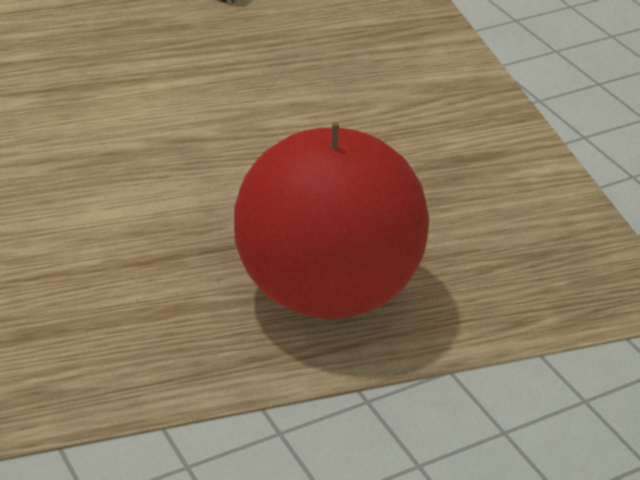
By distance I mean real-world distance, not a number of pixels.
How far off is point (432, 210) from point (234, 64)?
0.480ft

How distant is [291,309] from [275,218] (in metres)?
0.040

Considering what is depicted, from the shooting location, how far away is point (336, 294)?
1.663ft

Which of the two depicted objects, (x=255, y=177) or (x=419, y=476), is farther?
(x=255, y=177)

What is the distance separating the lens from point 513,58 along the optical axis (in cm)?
70.4

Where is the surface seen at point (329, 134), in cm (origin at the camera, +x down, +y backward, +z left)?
(-3.9, -52.1, -0.3)

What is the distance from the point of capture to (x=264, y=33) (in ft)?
2.342

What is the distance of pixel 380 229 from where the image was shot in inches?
19.71

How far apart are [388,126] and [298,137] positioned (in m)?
0.134

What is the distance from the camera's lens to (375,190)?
502 mm

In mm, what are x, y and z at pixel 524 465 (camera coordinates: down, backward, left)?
(77, -484, -70)

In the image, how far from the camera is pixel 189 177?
612 millimetres

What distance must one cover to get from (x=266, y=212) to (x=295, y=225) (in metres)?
0.013

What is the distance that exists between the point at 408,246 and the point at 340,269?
0.028 metres

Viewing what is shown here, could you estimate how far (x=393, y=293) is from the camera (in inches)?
20.47

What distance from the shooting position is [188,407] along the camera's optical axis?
500 mm

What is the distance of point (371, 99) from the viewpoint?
0.667m

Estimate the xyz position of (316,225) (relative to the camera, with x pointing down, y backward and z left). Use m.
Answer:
(-0.005, -0.497, 0.001)

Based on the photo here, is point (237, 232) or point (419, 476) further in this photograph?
point (237, 232)

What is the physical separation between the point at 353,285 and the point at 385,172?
42mm
